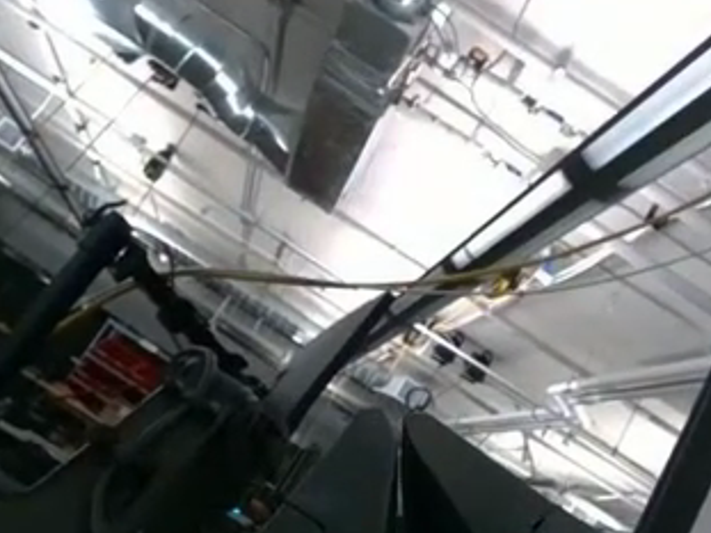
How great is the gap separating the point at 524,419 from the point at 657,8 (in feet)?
11.29

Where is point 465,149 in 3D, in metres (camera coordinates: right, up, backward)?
(0.521, 0.554, -3.614)

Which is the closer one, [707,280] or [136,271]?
[136,271]

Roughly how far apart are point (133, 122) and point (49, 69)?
66.4cm

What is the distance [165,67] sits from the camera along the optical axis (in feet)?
13.25

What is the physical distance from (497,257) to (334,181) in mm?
1369

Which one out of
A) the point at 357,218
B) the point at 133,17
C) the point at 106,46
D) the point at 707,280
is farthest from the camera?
the point at 357,218

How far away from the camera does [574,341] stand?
4.69 metres

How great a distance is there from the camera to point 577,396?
4911 millimetres

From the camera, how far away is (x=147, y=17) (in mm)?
3775

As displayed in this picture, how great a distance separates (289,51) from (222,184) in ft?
5.49

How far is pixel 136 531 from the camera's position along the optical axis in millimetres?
321

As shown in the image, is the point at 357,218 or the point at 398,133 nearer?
the point at 398,133

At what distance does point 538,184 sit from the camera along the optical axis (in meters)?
2.42

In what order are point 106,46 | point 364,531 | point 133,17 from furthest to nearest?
point 106,46 > point 133,17 > point 364,531

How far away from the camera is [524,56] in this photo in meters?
3.00

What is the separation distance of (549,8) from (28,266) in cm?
380.2

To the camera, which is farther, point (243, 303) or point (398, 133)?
point (243, 303)

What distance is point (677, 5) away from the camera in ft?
8.15

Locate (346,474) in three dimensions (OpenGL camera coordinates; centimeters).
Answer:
(-0.1, -2.3, -8.1)

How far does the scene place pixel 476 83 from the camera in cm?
325.3

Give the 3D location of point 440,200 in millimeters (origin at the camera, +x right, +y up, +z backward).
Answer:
(454, 355, -4075)

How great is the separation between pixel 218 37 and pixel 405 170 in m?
1.20
